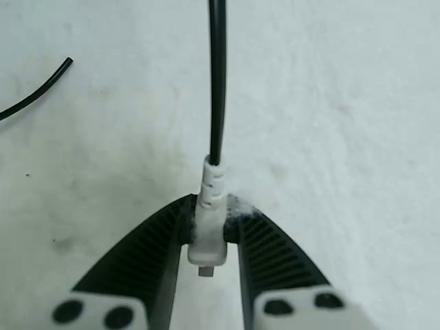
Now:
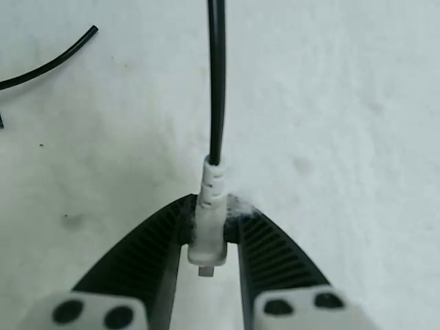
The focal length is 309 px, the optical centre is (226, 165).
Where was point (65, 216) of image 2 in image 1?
[53, 240]
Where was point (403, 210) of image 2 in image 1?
[379, 205]
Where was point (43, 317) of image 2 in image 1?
on the gripper
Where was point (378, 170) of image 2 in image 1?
[352, 169]
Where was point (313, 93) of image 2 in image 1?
[282, 101]
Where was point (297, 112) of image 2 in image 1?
[268, 120]
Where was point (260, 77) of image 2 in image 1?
[231, 90]
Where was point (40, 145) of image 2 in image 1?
[27, 175]
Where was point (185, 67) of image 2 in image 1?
[158, 87]
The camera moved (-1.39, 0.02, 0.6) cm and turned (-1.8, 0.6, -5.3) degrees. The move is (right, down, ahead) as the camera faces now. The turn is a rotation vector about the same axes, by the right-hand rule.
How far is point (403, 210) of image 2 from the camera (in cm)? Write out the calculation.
Same point in image 1: (379, 205)
Lens distortion: small
Without the rotation = (379, 205) rotated by (1.8, -0.6, 5.3) degrees = (371, 209)
Disparity in x = 371 - 403 = -32 px
Pixels from centre = 371 - 226 = 145 px
Depth = (focal length * move right - pixels from centre * move ahead) / disparity = (309 * (-1.39) - 145 * 0.6) / (-32) = (-429.51 - 87) / (-32) = -516.51 / (-32) = 16.1 cm
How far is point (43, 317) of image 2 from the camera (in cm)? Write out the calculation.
Same point in image 1: it moves with the camera, so can't triangulate
Depth by eye: about 6.9 cm
